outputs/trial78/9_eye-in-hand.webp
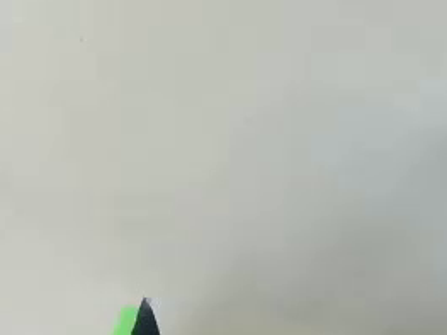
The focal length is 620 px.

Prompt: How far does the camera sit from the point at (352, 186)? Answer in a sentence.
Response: The point at (352, 186) lies at roughly 0.242 metres from the camera.

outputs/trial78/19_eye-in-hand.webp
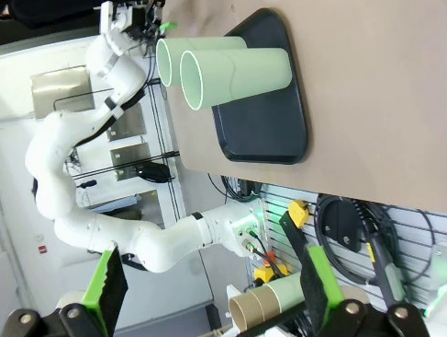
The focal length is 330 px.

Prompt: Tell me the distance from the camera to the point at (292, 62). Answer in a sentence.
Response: Measured from the camera, the point at (292, 62) is 0.489 metres away.

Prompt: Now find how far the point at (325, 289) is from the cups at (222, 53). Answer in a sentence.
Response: The vector from the cups at (222, 53) to the point at (325, 289) has a length of 0.403 metres.

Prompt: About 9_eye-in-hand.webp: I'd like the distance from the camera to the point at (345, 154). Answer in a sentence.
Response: In camera coordinates, the point at (345, 154) has a depth of 0.243 metres.

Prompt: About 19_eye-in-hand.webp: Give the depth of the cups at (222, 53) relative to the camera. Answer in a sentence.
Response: The camera sees the cups at (222, 53) at a depth of 0.453 metres.

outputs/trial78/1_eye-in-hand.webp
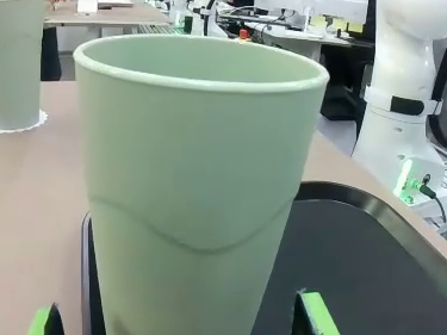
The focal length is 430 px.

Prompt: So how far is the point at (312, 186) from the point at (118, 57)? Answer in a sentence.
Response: The point at (312, 186) and the point at (118, 57) are 0.270 metres apart.

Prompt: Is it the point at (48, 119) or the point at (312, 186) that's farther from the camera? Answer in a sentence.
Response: Given the point at (48, 119) and the point at (312, 186), the farther one from the lens is the point at (48, 119).

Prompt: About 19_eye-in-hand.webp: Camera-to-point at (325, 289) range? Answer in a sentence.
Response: In camera coordinates, the point at (325, 289) has a depth of 0.108 metres.

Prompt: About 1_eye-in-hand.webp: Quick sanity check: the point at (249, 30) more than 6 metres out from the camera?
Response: No

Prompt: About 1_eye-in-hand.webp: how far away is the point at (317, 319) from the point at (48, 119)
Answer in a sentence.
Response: The real-world distance between the point at (48, 119) and the point at (317, 319) is approximately 0.481 metres.

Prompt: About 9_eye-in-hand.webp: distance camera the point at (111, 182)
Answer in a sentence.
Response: The point at (111, 182) lies at roughly 0.272 metres from the camera.

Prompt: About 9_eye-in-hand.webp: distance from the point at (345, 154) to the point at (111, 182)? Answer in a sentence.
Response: The distance from the point at (345, 154) to the point at (111, 182) is 0.103 metres.

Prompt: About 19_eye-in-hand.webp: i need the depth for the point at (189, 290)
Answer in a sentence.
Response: The distance between the lens and the point at (189, 290) is 4.680 metres.

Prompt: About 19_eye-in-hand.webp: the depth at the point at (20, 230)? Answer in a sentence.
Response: The distance between the lens and the point at (20, 230) is 3.674 metres.

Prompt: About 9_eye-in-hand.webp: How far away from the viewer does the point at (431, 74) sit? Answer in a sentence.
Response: Along the camera's viewing axis, the point at (431, 74) is 0.235 metres out.

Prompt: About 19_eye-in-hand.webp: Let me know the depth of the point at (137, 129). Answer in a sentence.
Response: The depth at the point at (137, 129) is 4.259 metres.

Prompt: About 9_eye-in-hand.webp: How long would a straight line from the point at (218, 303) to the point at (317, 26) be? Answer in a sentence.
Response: The point at (218, 303) and the point at (317, 26) sit about 0.123 metres from each other.

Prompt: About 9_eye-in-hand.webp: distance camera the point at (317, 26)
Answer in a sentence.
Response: The point at (317, 26) appears at a camera distance of 0.250 metres.

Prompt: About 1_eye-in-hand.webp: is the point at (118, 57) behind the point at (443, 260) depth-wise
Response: No

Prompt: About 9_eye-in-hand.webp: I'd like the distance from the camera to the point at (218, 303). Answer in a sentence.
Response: Measured from the camera, the point at (218, 303) is 0.255 metres away.

